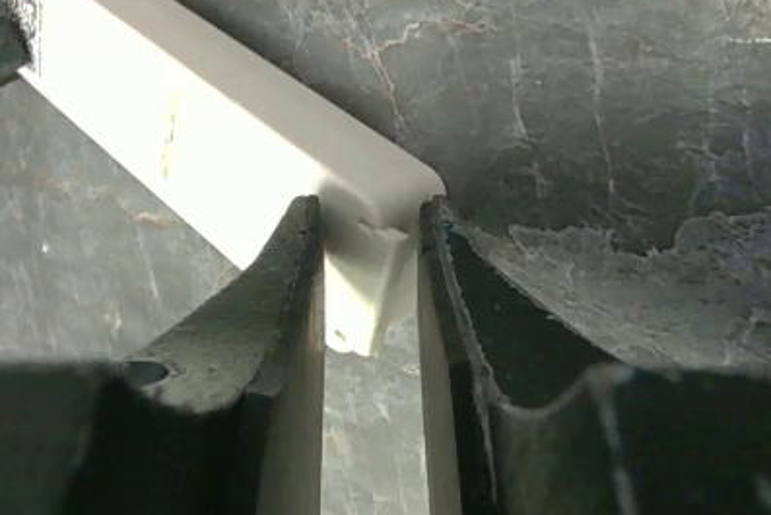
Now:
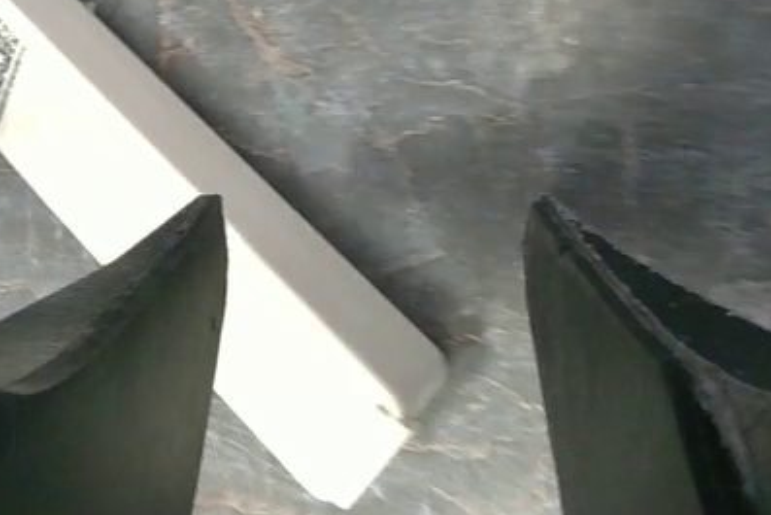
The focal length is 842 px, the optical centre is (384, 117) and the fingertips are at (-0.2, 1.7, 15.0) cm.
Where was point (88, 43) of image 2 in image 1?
out of view
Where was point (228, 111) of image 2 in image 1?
[244, 23]
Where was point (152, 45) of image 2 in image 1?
out of view
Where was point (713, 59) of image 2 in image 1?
out of view
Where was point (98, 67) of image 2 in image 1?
out of view
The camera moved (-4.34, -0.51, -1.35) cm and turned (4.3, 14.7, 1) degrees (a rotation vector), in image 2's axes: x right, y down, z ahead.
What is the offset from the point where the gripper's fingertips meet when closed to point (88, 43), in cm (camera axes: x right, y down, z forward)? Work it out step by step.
Match in image 1: out of view, so can't triangulate
Depth by eye ≈ 18.7 cm
Right of the camera = (x - centre x) * depth / focal length = (88 - 384) * 18.7 / 842 = -6.6 cm
Down from the camera = (y - centre y) * depth / focal length = (43 - 117) * 18.7 / 842 = -1.6 cm
From the fingertips = (right, down, depth) - fingertips = (-6.6, -1.6, 18.7) - (-0.2, 1.7, 15.0) = (-6.4, -3.3, 3.7) cm
Is that point where the fingertips would close? no
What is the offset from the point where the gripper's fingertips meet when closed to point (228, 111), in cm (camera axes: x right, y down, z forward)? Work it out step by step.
Match in image 1: (244, 23)
Lens distortion: small
With the camera's turn undone = (244, 23) rotated by (-4.3, -14.7, -1) degrees = (7, 87)
Shift in x = 7 - 228 = -221 px
Pixels from centre = 7 - 384 = -377 px
Depth = (focal length * move right - pixels from centre * move ahead) / shift = (842 * (-4.34) - (-377) * (-1.35)) / (-221) = (-3654.28 - 508.95) / (-221) = -4163.23 / (-221) = 18.8 cm
Right of the camera = (x - centre x) * depth / focal length = (228 - 384) * 18.8 / 842 = -3.5 cm
Down from the camera = (y - centre y) * depth / focal length = (111 - 117) * 18.8 / 842 = -0.1 cm
From the fingertips = (right, down, depth) - fingertips = (-3.5, -0.1, 18.8) - (-0.2, 1.7, 15.0) = (-3.3, -1.8, 3.8) cm
Is that point where the fingertips would close? no
